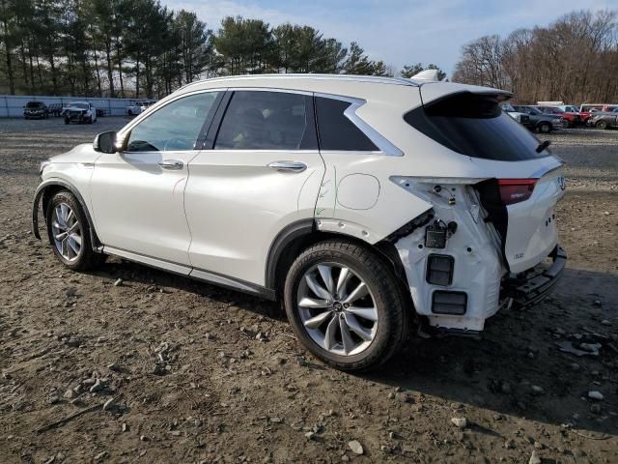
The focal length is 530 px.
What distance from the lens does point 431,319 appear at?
10.2ft

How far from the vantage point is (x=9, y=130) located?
2741 cm

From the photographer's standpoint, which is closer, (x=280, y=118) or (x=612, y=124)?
(x=280, y=118)

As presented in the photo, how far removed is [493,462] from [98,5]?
62.8 meters

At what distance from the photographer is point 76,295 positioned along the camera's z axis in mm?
4520

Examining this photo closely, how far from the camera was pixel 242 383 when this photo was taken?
10.6 ft

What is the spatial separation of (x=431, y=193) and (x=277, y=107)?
134 centimetres

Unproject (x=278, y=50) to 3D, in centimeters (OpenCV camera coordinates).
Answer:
(-380, -2263, 6575)

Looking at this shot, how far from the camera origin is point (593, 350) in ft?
12.2

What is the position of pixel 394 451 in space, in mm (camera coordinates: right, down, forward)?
(434, 1115, 2670)

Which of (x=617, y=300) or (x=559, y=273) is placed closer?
(x=559, y=273)

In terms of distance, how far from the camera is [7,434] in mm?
2709

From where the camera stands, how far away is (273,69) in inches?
2625

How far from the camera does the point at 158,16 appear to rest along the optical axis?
60125 millimetres

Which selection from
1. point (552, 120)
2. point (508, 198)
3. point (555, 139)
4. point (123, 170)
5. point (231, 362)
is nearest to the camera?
point (508, 198)

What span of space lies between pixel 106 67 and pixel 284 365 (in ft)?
217

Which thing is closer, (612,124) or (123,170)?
(123,170)

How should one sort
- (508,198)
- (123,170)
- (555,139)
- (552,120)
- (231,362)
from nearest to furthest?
1. (508,198)
2. (231,362)
3. (123,170)
4. (555,139)
5. (552,120)

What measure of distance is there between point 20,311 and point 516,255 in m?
3.68

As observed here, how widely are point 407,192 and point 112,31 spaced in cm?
6329

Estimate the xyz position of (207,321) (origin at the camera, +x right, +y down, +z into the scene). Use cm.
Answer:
(-79, 69, 408)

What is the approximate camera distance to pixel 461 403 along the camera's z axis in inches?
122

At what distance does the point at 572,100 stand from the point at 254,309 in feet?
278
